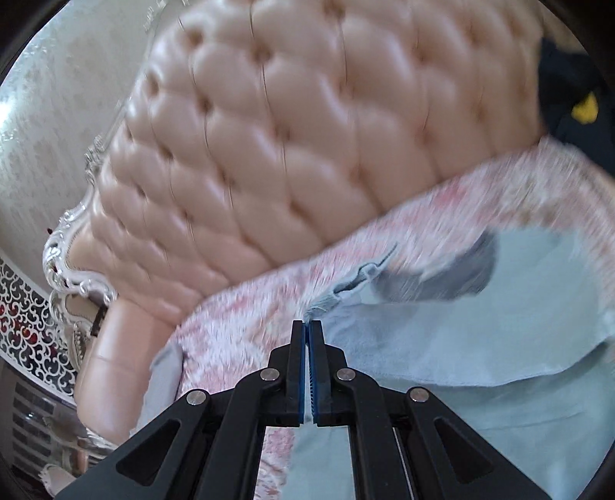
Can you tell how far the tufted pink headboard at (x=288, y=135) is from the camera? 13.3 inches
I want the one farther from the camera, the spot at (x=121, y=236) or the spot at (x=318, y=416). the spot at (x=121, y=236)
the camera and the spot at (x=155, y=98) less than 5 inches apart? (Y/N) N
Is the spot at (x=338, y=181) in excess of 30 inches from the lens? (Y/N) N
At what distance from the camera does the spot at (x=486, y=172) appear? 11.6 inches
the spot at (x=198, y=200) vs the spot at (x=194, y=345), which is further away the spot at (x=194, y=345)
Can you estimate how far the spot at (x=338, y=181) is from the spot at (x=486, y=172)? 10.6 inches
